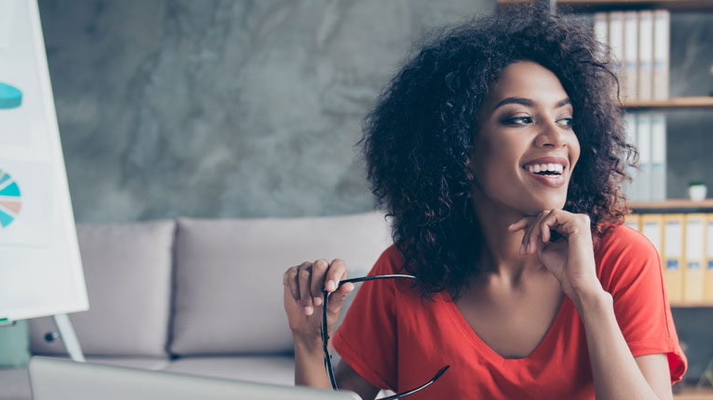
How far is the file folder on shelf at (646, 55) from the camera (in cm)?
232.6
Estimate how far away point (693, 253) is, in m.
2.355
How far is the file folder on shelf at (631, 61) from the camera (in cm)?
232.4
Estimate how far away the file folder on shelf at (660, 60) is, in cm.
233.2
